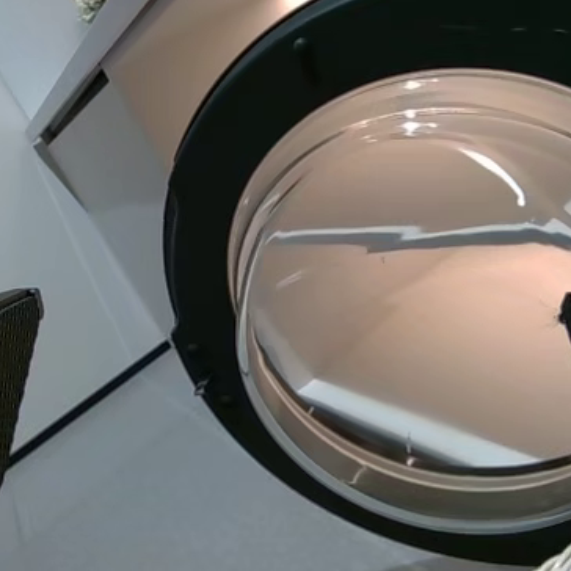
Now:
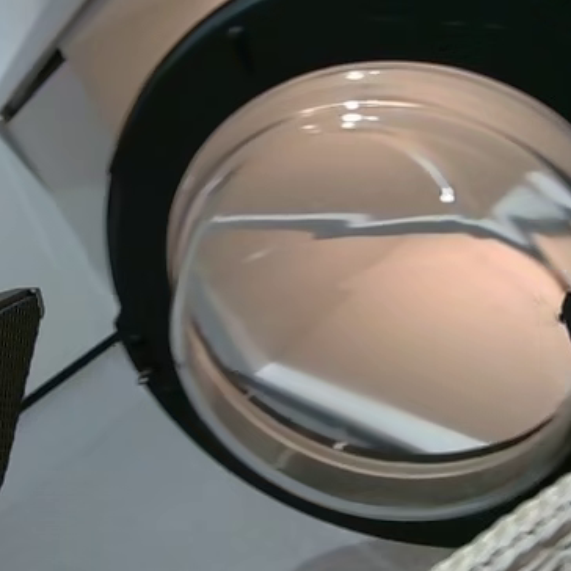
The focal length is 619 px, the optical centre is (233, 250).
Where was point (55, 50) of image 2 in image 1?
[99, 72]
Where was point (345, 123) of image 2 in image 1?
[405, 131]
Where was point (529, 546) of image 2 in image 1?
out of view
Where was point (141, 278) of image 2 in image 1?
[199, 291]
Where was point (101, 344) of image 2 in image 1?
[139, 362]
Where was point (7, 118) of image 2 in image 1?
[47, 140]
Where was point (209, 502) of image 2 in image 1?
[254, 521]
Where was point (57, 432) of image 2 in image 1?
[98, 450]
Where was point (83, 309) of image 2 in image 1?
[122, 328]
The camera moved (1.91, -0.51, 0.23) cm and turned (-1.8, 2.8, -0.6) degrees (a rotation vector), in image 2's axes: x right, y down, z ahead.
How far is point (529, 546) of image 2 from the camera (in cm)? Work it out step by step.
In image 1: out of view, so can't triangulate
Depth by eye ≈ 23.9 cm
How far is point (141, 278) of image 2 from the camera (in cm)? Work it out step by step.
In image 1: (199, 291)
Lens distortion: small
Corrected for the turn = (199, 291) rotated by (1.8, -2.8, 0.6) degrees = (168, 271)
Disparity in x = 168 - 141 = 27 px
Pixels from centre = 168 - 233 = -65 px
Depth = (focal length * move right - pixels from centre * move ahead) / disparity = (619 * 1.91 - (-65) * 0.23) / 27 = (1182.29 - (-14.95)) / 27 = 1197.24 / 27 = 44.3 cm
